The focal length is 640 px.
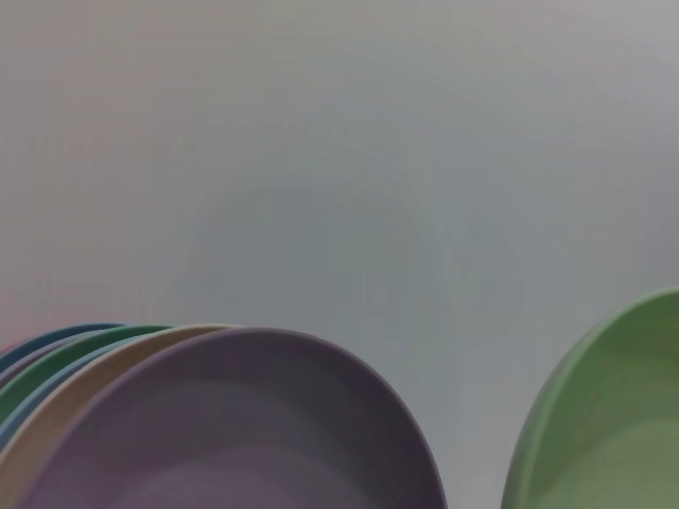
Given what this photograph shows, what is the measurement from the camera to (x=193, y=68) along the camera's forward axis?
46.6cm

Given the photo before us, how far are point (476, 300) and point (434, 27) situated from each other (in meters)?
0.228

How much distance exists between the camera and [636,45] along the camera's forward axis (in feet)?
2.002

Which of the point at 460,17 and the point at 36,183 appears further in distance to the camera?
the point at 460,17

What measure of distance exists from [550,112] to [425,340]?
0.766 feet

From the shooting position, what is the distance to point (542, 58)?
22.55 inches

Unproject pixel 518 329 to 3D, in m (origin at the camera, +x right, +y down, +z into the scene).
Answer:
(0.155, 0.060, 0.542)

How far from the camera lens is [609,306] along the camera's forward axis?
22.38 inches

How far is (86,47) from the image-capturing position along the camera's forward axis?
0.440 meters

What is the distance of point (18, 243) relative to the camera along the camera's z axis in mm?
427

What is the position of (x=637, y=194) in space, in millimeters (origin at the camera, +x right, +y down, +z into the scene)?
(277, -57, 593)

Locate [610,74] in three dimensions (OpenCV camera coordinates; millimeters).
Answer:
(254, -167, 597)

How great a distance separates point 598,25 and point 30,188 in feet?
1.643

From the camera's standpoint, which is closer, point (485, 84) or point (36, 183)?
point (36, 183)

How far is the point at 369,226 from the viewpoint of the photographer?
50.7cm

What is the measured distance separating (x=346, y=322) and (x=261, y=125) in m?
0.162

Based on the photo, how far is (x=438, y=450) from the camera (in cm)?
50.7

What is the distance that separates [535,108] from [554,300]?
0.168m

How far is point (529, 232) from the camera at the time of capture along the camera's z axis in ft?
1.817

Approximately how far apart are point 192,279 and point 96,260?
6.5 cm
